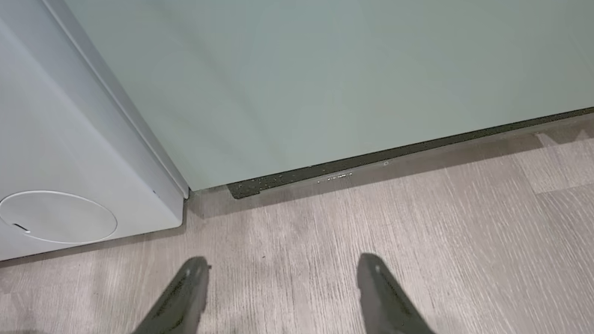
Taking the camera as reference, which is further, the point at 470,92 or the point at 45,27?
the point at 470,92

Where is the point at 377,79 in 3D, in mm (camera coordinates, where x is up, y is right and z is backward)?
(66, 62, -294)

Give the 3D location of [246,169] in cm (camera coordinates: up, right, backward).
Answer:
(-0.3, -4.9, -35.7)

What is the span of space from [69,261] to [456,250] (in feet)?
1.527

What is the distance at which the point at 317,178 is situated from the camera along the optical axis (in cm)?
46.5

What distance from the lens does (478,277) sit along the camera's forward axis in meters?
0.373

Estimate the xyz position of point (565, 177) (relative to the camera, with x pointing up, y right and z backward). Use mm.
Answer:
(-13, 305, -428)

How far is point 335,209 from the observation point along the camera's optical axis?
0.442m

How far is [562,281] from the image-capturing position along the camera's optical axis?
0.360 meters

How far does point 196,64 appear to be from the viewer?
25.3 cm

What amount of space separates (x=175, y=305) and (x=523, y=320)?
0.373 meters

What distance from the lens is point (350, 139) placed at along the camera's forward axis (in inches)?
13.69

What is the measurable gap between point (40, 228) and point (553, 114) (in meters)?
0.540

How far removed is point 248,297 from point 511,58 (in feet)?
1.075

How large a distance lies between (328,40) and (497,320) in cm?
30.0

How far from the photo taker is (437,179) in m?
0.450

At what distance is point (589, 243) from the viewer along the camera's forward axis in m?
0.381

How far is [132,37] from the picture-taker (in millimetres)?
230

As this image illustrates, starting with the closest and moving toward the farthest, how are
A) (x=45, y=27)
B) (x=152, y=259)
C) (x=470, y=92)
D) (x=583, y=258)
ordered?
(x=45, y=27) → (x=470, y=92) → (x=583, y=258) → (x=152, y=259)

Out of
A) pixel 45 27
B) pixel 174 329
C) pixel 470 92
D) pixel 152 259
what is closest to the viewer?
pixel 174 329

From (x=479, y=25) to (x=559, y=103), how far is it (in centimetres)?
15.4
